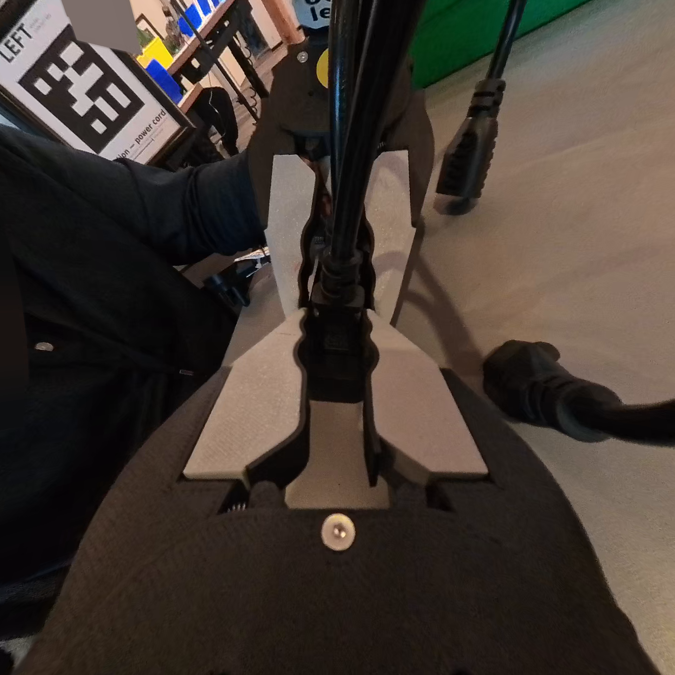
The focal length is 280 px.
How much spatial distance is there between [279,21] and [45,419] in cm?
523.3

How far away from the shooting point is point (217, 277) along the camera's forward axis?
0.978 feet

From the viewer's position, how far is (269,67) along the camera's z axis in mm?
3791

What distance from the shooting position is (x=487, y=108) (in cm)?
16.8

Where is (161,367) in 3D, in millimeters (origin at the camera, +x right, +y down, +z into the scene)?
(-203, 34, 325)

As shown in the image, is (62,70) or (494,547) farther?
(62,70)

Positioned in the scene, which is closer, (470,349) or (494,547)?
(494,547)

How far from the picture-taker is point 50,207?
285 mm

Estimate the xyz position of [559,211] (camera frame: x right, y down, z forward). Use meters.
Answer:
(0.134, -0.076, 0.171)

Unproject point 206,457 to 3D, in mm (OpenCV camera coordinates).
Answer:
(-31, 28, 66)

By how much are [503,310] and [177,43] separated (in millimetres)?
2767

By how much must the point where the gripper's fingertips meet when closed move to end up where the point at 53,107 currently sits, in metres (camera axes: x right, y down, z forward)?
(-0.569, -0.447, 0.414)

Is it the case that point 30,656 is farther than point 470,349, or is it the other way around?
point 470,349

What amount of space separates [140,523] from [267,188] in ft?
0.506

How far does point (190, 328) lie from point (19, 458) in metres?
0.195

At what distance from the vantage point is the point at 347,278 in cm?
11.3

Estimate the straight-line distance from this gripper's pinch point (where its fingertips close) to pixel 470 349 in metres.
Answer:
0.079

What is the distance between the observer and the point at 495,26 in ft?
0.854

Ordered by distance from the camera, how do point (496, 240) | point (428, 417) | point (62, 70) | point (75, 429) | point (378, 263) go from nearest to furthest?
point (428, 417) → point (378, 263) → point (496, 240) → point (75, 429) → point (62, 70)

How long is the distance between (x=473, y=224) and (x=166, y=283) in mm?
357

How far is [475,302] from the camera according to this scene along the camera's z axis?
172 millimetres

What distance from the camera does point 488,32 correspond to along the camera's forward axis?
264 millimetres

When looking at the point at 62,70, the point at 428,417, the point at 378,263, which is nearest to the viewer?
the point at 428,417

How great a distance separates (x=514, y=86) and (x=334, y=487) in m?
0.344

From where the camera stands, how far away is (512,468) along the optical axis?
2.54 inches

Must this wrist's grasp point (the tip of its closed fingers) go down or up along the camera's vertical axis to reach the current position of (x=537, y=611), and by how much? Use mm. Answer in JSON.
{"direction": "down", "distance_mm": 54}

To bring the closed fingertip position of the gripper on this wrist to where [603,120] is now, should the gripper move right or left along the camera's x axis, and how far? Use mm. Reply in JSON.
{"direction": "right", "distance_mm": 172}
